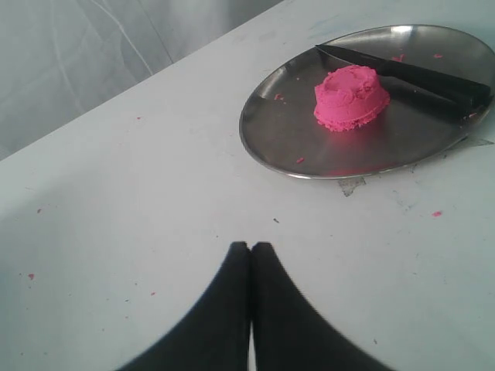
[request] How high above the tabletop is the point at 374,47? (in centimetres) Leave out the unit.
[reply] 2.2
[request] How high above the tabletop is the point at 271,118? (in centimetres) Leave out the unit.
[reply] 1.9
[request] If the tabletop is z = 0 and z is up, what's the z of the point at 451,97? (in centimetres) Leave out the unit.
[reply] 2.0
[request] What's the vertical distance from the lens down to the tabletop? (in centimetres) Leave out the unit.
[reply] 24.6
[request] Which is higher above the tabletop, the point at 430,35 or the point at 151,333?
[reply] point at 430,35
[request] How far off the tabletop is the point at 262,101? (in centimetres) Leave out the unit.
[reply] 2.6
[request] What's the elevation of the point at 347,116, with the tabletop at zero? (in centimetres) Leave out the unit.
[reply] 2.4
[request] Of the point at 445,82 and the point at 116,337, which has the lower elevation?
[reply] point at 116,337
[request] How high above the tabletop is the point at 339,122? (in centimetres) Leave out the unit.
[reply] 1.6
